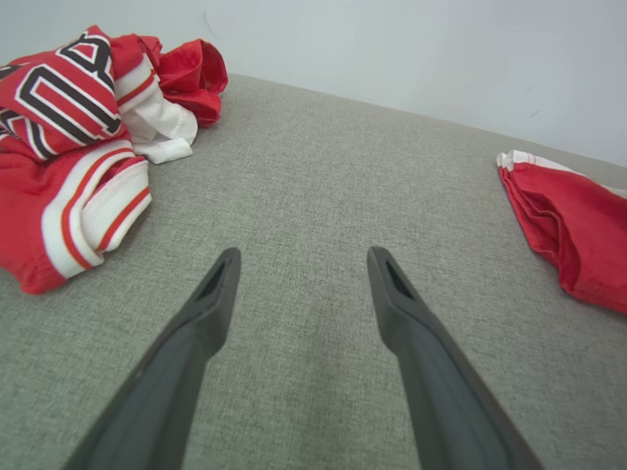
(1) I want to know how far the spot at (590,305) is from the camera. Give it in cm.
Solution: 18.5
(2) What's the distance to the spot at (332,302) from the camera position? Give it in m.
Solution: 0.161
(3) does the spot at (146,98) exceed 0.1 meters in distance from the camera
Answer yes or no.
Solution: yes
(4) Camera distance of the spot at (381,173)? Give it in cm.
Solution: 24.9
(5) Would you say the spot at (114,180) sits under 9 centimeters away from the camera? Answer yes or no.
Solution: no
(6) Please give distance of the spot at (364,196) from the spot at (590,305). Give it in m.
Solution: 0.152
